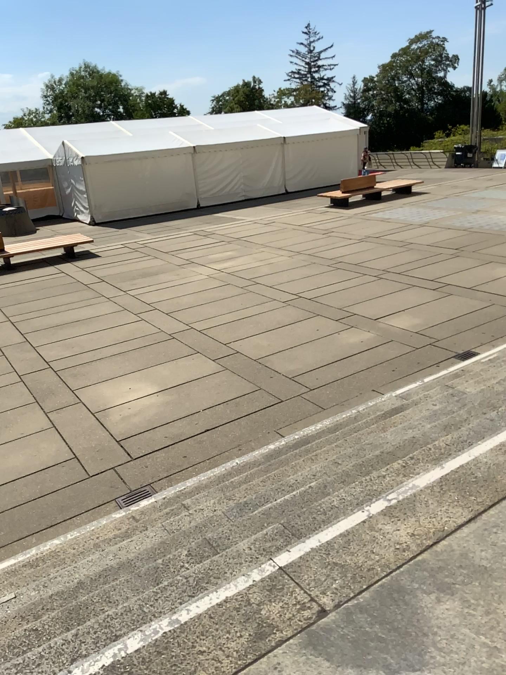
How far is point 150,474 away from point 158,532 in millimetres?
1800

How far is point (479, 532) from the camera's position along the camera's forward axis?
7.07 feet

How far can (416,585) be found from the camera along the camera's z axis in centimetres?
194

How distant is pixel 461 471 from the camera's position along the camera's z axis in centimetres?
256

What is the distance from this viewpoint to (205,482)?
13.8 ft

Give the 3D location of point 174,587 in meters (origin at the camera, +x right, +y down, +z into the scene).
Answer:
(-0.31, 1.04, 2.25)

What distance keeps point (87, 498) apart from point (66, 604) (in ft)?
7.28

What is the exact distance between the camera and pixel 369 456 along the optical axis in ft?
11.1

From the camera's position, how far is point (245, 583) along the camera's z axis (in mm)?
2021

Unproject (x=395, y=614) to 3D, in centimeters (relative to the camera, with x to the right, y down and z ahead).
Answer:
(47, 94, 184)

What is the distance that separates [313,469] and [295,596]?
1542mm

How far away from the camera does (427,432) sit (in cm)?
345

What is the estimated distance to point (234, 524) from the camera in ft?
9.10

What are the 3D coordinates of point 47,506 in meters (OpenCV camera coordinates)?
(-1.64, 1.41, 4.47)

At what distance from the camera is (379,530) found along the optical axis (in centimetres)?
224
